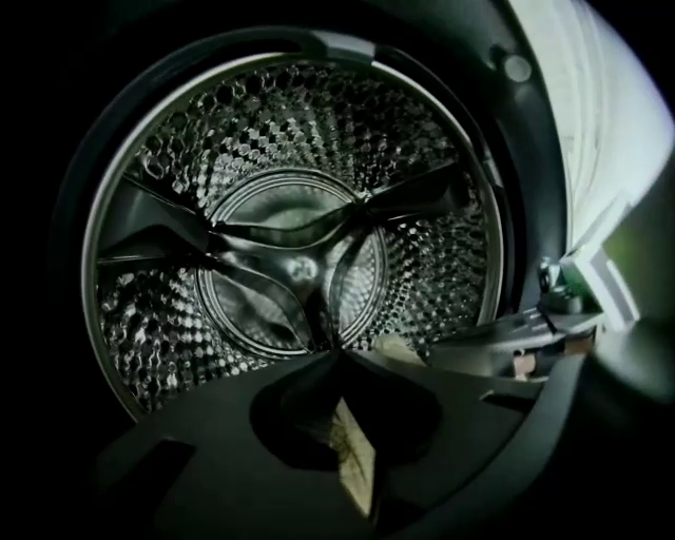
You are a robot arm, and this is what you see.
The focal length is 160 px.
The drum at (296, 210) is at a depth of 394 mm.
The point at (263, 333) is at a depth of 373 mm.
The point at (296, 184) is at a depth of 384 mm.
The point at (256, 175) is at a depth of 326 mm.
